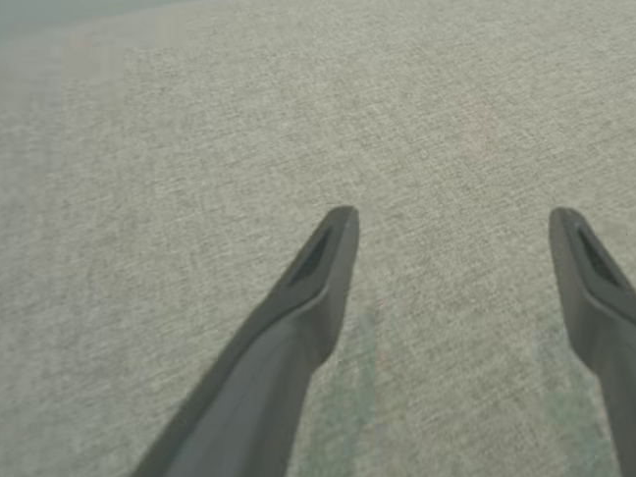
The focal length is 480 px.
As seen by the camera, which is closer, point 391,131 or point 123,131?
point 391,131

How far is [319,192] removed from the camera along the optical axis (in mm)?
160

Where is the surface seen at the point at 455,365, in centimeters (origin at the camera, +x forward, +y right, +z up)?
(11.6, 3.3, -3.1)

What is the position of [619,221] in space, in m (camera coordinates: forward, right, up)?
(0.132, 0.093, 0.005)

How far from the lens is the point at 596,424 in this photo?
0.101 metres

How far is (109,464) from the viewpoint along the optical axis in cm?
11.9

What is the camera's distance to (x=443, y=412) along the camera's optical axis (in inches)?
4.34

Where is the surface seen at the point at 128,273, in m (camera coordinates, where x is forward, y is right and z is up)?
(0.152, -0.052, -0.009)

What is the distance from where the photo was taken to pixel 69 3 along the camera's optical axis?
55.8cm

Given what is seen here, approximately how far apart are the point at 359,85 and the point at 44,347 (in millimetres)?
136

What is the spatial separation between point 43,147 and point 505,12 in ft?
0.709

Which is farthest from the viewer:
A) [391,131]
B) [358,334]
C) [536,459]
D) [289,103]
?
[289,103]

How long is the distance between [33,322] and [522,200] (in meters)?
0.142

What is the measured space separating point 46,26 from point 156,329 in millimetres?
554

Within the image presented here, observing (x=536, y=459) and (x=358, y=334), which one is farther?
(x=358, y=334)

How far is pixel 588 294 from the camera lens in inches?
2.95

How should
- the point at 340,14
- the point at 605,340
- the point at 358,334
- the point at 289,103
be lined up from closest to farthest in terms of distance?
the point at 605,340 → the point at 358,334 → the point at 289,103 → the point at 340,14

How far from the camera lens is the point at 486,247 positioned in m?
0.135

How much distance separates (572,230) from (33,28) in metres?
0.631

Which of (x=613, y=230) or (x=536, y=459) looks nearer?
(x=536, y=459)

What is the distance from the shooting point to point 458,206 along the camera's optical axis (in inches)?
5.76

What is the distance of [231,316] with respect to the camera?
0.446 feet

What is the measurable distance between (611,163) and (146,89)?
0.190 m
